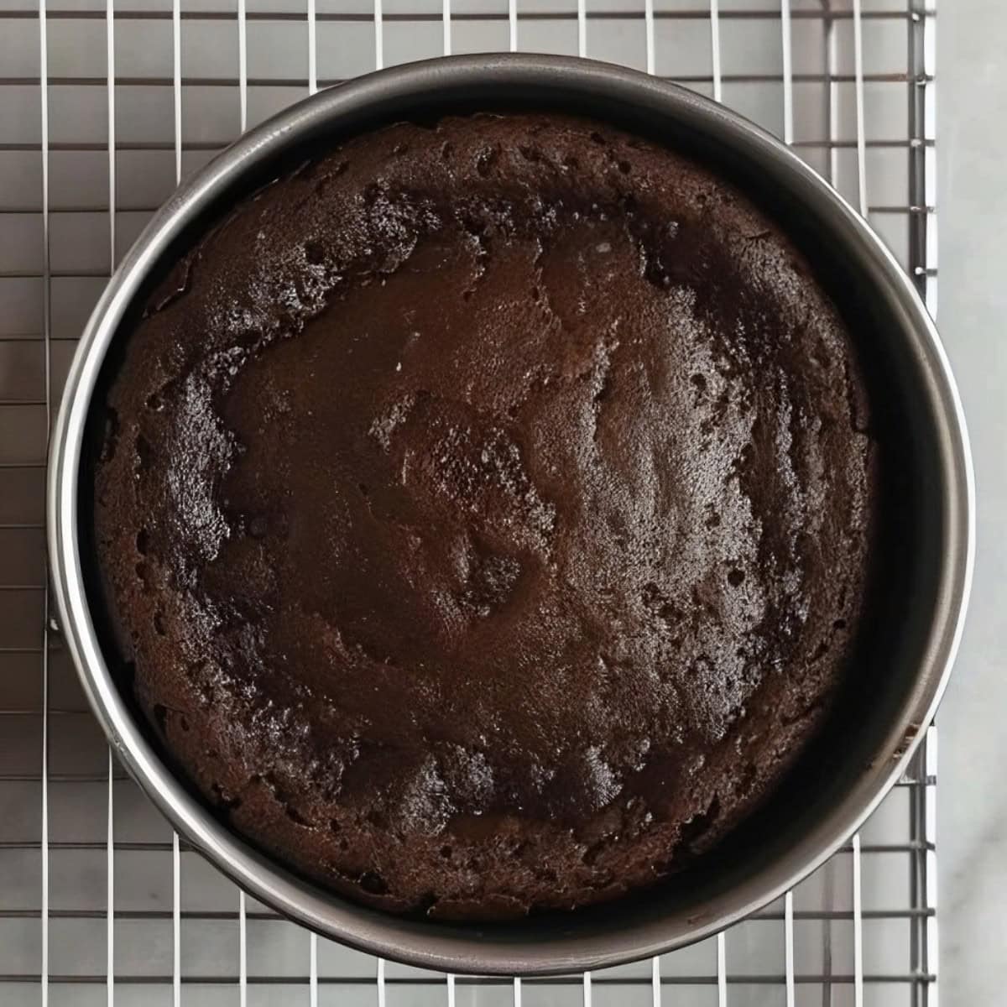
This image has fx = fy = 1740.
### From this vantage point, how far off is the round metal cake pan near (915, 562)? Tell me briefly.
Close to 41.4 cm.

### Next, the distance between the chocolate cake near (487, 513) and the round metal cake pan near (915, 562). Tell me briefly.
Best guess: 10.3 cm.

### Measure the straight-line distance from the spot at (931, 862) to the spot at (901, 352). Tell me briefly.
approx 16.4 cm

### I'd like the distance from the camera to the spot at (931, 862). Tell me briefly.
I'd say 49.2 cm.

### Let me know the depth of the chocolate cake near (487, 513). Tell me briefly.
Estimated at 40.2 cm.

